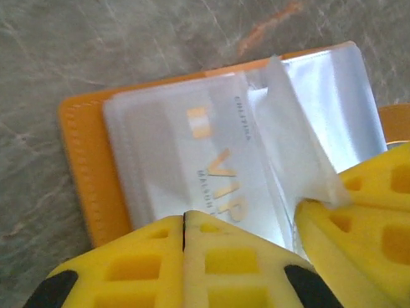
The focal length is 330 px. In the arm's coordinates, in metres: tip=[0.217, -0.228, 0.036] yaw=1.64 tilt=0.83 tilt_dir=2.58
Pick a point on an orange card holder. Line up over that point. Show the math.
Orange card holder: at (85, 166)
Spot straight below the gripper: (150, 218)
Gap right in the image: about -0.024 m
Gap up in the image: about 0.019 m
Image right, in the arm's axes = (cos(yaw), sin(yaw)) = (cos(1.64), sin(1.64)) = (-0.069, 0.998)
Image up, in the arm's axes = (-sin(yaw), cos(yaw)) = (-0.998, -0.069)
Move = gap right * image right + gap up * image up = -0.024 * (-0.069, 0.998) + 0.019 * (-0.998, -0.069) = (-0.017, -0.025) m
New position = tip + move = (0.217, -0.228) + (-0.017, -0.025) = (0.200, -0.253) m
Distance to move = sqrt((-0.017)^2 + (-0.025)^2) = 0.030 m
Lined up before the move (within 0.02 m)? 0.030 >= 0.02, so no
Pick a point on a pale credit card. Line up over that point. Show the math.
Pale credit card: at (215, 166)
Spot straight below the gripper: (150, 218)
Gap right in the image: about 0.019 m
Gap up in the image: about 0.019 m
Image right, in the arm's axes = (cos(yaw), sin(yaw)) = (cos(1.64), sin(1.64)) = (-0.069, 0.998)
Image up, in the arm's axes = (-sin(yaw), cos(yaw)) = (-0.998, -0.069)
Move = gap right * image right + gap up * image up = 0.019 * (-0.069, 0.998) + 0.019 * (-0.998, -0.069) = (-0.020, 0.018) m
New position = tip + move = (0.217, -0.228) + (-0.020, 0.018) = (0.197, -0.210) m
Distance to move = sqrt((-0.020)^2 + 0.018^2) = 0.027 m
Lined up before the move (within 0.02 m)? 0.027 >= 0.02, so no
